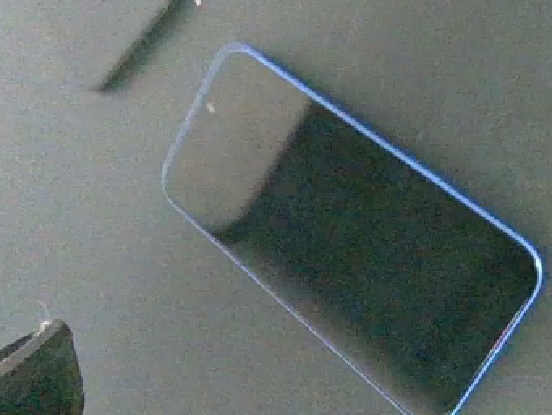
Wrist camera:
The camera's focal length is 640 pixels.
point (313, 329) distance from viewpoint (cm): 23.8
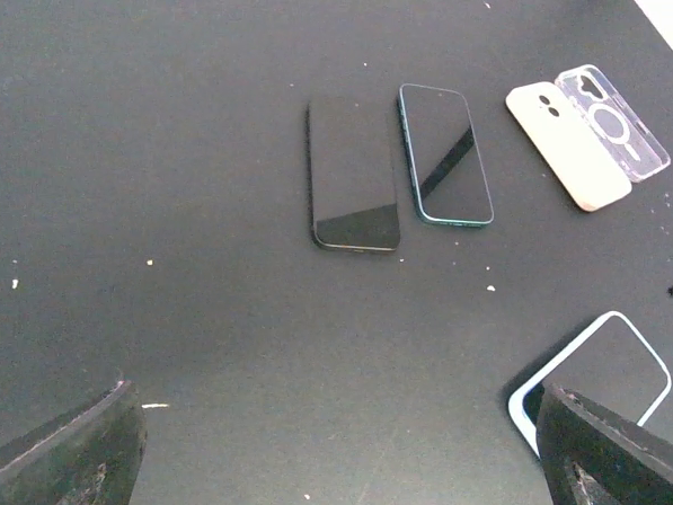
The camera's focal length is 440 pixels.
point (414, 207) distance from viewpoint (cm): 37.1
